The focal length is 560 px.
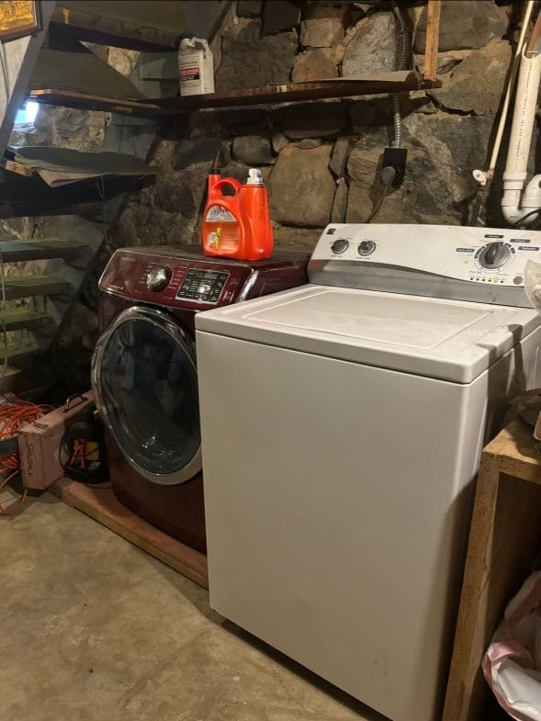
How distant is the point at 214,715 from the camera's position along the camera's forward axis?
1.28 metres

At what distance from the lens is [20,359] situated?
2617mm

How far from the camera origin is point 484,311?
50.2 inches

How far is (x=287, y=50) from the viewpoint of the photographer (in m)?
1.87

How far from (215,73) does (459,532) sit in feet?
5.92

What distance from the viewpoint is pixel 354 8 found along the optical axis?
1679mm

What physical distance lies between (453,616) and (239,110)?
1.80 m

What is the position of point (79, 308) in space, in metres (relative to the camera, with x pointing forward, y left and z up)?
(2.70, 0.93, 0.25)

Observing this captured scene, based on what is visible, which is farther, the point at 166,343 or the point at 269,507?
the point at 166,343

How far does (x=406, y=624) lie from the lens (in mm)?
1109

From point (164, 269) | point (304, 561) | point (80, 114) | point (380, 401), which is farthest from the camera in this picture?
point (80, 114)

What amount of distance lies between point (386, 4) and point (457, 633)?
1632 millimetres

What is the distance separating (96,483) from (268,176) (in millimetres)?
1323

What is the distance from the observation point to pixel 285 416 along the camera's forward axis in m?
1.17

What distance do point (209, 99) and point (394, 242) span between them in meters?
0.90

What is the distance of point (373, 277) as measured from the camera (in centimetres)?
153

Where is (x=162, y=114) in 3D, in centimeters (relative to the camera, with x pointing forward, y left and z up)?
(221, 43, 98)

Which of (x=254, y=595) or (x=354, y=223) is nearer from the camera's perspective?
(x=254, y=595)

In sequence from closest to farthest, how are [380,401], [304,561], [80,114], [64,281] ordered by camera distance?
[380,401]
[304,561]
[80,114]
[64,281]

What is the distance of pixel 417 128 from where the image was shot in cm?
170

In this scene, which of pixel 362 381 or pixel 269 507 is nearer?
pixel 362 381

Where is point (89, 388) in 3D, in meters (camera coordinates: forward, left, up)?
(2.69, 0.88, -0.13)

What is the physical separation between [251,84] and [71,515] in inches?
66.2
